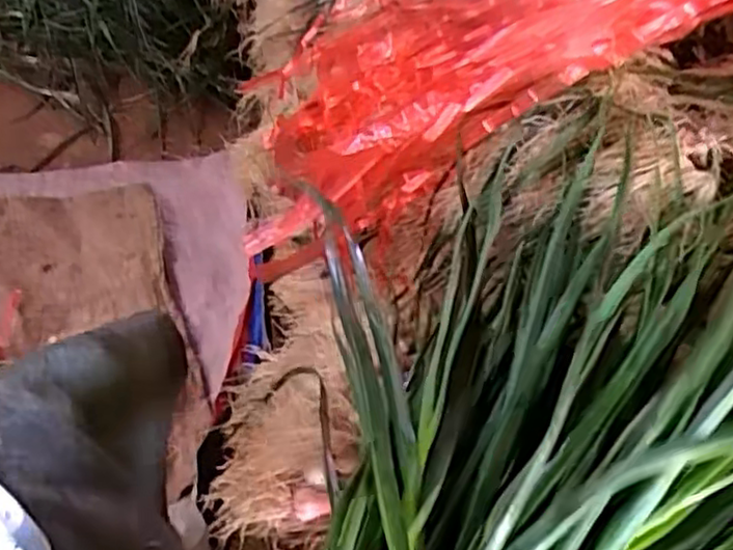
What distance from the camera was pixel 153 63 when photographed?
122.4 cm

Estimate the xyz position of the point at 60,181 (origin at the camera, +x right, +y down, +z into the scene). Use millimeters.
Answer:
(-447, -138, 1035)

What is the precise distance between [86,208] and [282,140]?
37.0cm

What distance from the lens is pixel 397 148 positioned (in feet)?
2.002

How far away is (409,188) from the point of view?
1.945 ft

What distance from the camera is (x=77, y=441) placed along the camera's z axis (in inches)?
13.96

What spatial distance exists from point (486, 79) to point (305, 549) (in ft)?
1.196

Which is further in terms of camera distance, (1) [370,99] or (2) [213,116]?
(2) [213,116]

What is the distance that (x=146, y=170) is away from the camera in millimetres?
1076

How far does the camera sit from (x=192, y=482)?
709 mm

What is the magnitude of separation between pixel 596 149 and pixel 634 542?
27.1cm

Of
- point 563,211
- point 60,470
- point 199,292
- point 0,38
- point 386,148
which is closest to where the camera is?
point 60,470

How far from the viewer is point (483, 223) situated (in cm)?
52.9

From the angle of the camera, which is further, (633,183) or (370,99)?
(370,99)

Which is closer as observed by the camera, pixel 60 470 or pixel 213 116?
pixel 60 470

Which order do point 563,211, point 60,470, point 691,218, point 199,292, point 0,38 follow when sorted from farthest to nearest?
point 0,38 → point 199,292 → point 563,211 → point 691,218 → point 60,470

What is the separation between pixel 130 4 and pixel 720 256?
108.0cm

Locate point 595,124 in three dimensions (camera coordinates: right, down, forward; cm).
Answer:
(16.3, -10.8, 50.9)

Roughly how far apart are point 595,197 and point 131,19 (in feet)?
3.255

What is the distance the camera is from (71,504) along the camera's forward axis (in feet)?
1.111

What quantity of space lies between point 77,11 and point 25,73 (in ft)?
0.441

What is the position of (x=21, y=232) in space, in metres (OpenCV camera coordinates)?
(-0.458, -0.057, 0.943)

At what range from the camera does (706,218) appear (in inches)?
17.57
